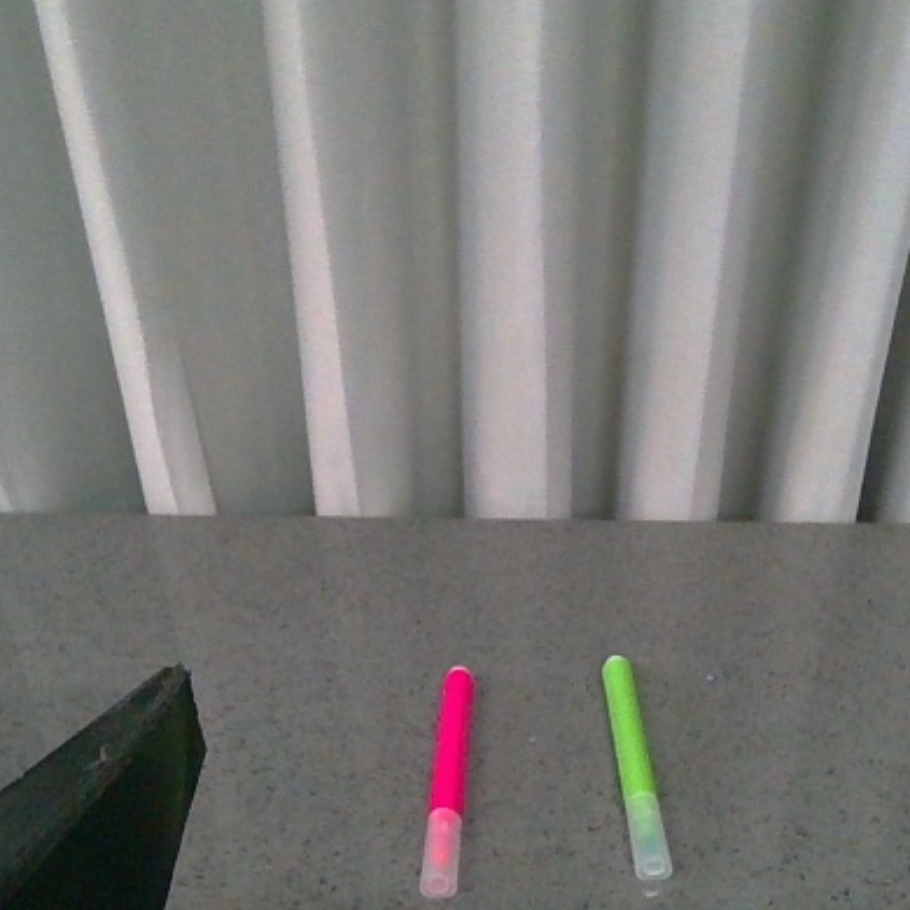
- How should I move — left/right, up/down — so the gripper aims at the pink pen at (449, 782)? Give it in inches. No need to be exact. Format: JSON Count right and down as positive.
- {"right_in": -1, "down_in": 10}
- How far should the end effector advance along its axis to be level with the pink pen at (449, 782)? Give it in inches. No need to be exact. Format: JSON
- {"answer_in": 9}
